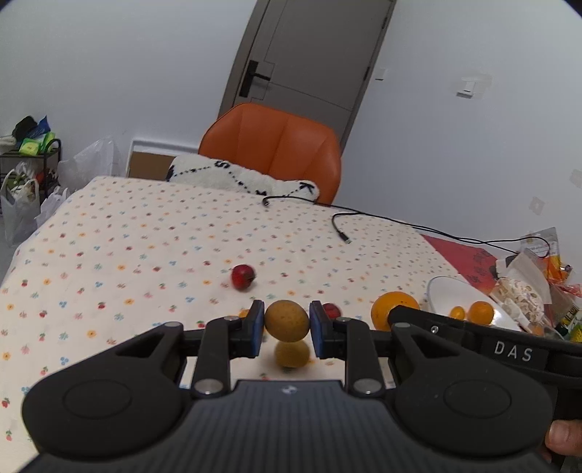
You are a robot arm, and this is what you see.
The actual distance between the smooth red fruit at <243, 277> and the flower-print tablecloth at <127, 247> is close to 13.3 centimeters.
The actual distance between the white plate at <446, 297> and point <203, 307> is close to 32.5 centimeters.
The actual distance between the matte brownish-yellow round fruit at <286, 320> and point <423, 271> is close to 39.2 centimeters.
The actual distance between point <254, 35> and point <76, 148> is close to 129.0 centimeters.
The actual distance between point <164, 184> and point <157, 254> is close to 21.2 centimeters.
